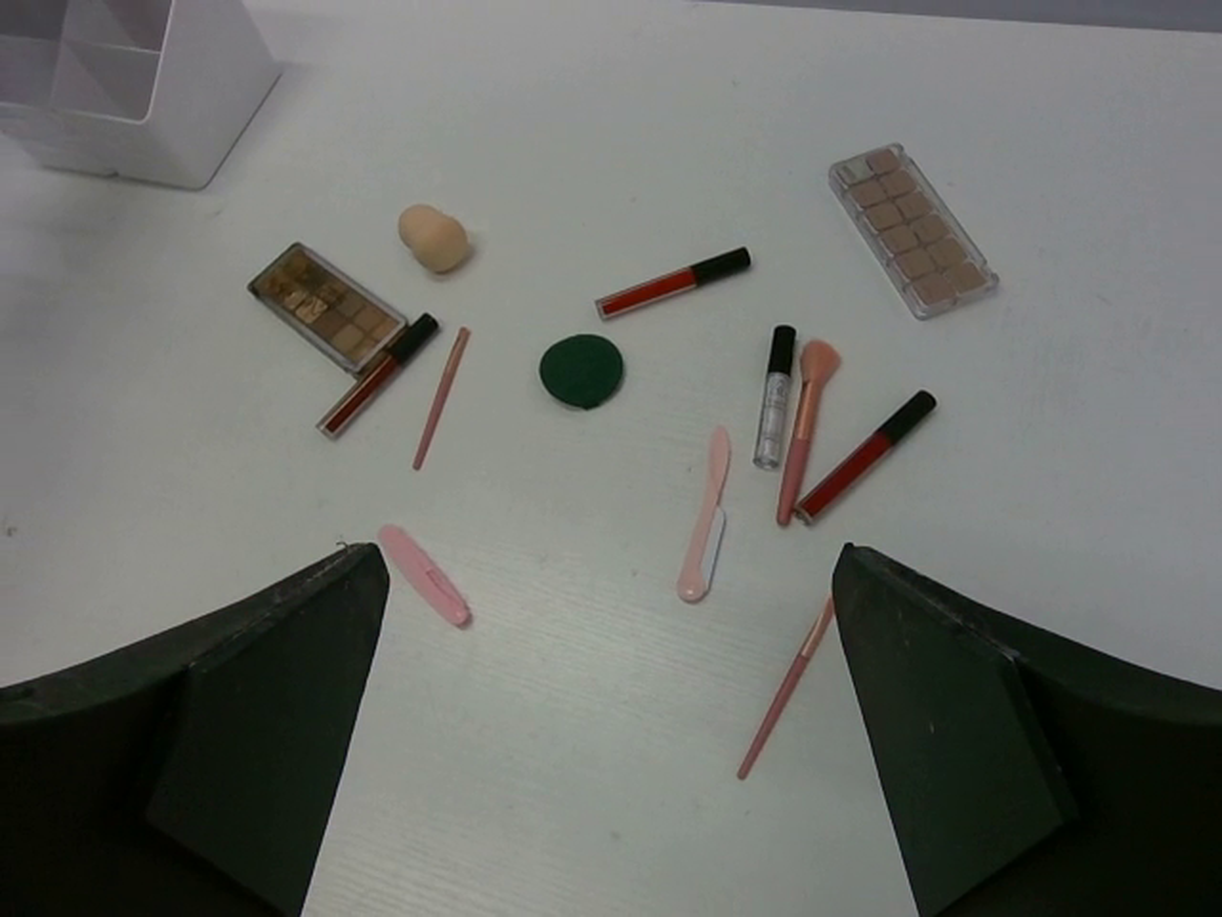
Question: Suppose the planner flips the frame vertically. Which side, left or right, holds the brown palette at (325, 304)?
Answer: left

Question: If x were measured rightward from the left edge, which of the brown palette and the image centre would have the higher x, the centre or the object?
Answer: the centre

